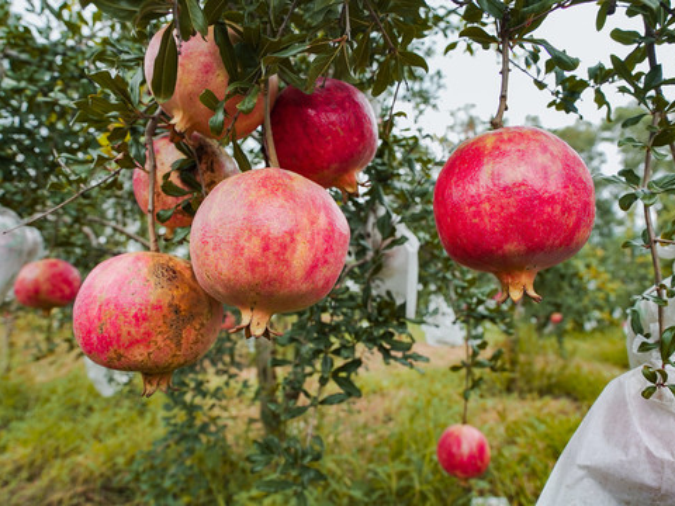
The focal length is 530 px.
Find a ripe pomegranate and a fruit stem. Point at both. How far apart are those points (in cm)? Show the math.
Ripe pomegranate: at (513, 205), depth: about 28.8 cm
Fruit stem: at (152, 183), depth: about 32.8 cm
Difference in the image plane: about 21.1 cm
Depth difference = 32.8 - 28.8 = 4.0 cm
Total distance = sqrt(difference in the image plane^2 + depth difference^2) = sqrt(21.1^2 + 4.0^2) = 21.5 cm
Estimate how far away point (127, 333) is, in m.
0.30
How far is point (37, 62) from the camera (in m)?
0.77
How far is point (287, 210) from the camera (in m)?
0.27
